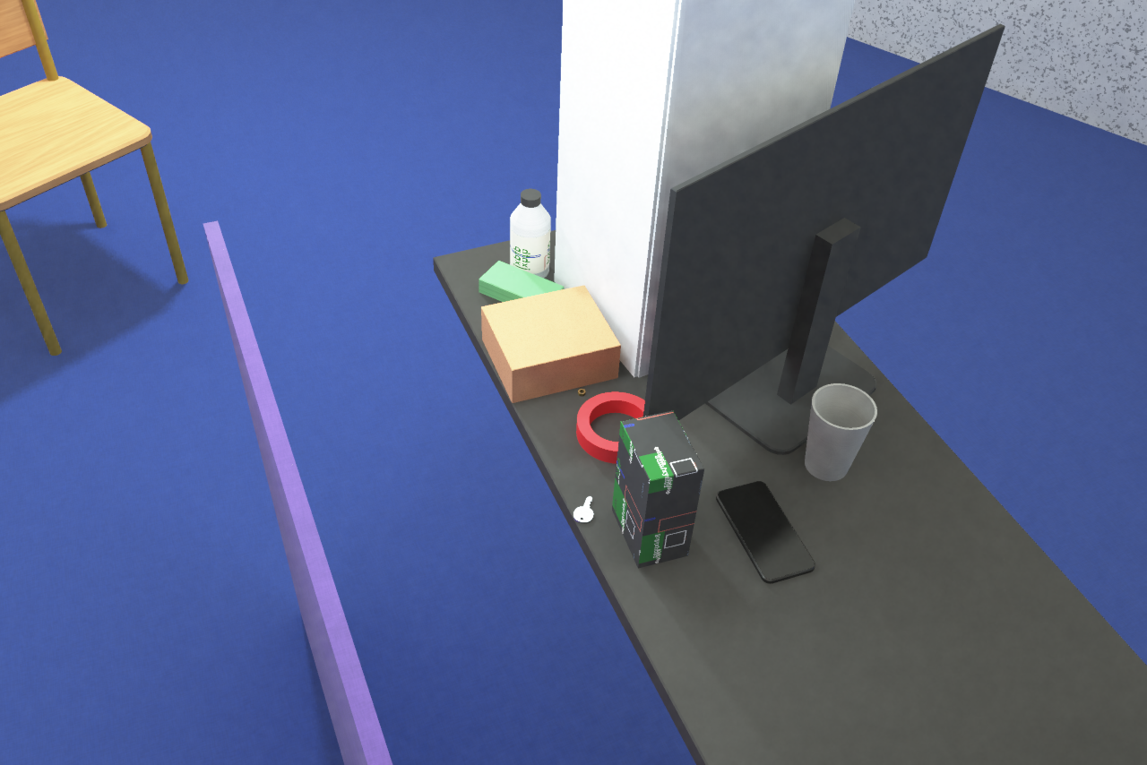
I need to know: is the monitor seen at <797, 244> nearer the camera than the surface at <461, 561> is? Yes
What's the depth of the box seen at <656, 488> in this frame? ~115 centimeters
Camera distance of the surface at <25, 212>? ~307 centimeters
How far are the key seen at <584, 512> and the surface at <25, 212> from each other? ~247 centimeters
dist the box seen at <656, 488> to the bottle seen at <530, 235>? ~55 centimeters
